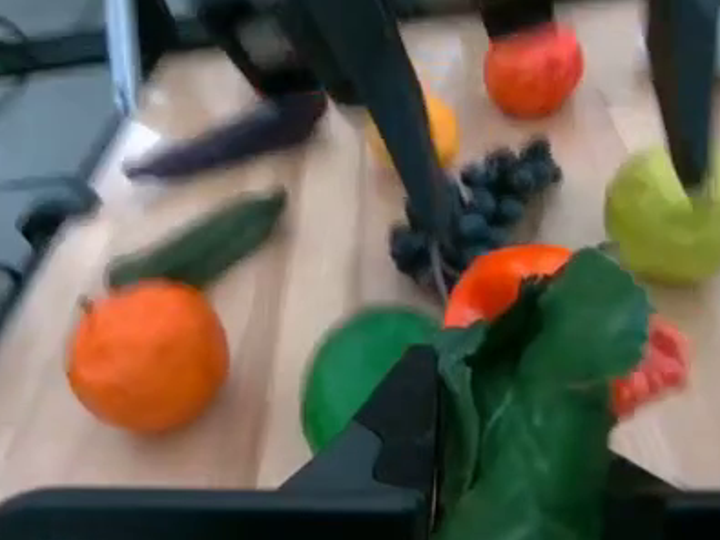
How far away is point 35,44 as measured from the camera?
686 mm

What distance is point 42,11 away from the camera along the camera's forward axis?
3.126 m

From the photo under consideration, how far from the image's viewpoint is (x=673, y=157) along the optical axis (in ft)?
0.448

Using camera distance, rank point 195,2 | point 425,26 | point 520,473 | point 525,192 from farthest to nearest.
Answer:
1. point 425,26
2. point 525,192
3. point 195,2
4. point 520,473

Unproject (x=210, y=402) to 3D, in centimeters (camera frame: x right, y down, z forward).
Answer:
(-7.8, 6.9, 31.0)

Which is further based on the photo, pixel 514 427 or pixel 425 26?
pixel 425 26

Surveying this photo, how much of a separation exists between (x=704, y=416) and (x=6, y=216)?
2215 millimetres

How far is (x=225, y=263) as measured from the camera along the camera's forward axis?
376mm

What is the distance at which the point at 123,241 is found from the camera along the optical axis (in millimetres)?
423

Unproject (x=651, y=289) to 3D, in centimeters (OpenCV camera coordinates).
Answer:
(15.9, 1.0, 31.6)

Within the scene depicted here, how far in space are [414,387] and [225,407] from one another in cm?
24.3

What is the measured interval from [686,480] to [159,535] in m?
0.266

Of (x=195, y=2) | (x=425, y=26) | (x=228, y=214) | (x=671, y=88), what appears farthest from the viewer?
(x=425, y=26)

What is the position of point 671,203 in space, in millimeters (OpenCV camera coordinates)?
(152, -32, 281)

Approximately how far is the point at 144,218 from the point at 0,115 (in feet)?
8.711

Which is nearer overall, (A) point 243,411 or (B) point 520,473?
(B) point 520,473

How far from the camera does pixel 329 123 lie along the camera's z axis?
0.492 meters

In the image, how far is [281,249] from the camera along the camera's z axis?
0.390m

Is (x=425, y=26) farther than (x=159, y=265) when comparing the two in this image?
Yes

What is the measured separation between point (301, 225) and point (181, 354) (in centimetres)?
15.4

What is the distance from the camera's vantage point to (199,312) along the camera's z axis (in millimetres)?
286

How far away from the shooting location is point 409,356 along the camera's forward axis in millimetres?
98

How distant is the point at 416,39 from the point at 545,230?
0.305 metres
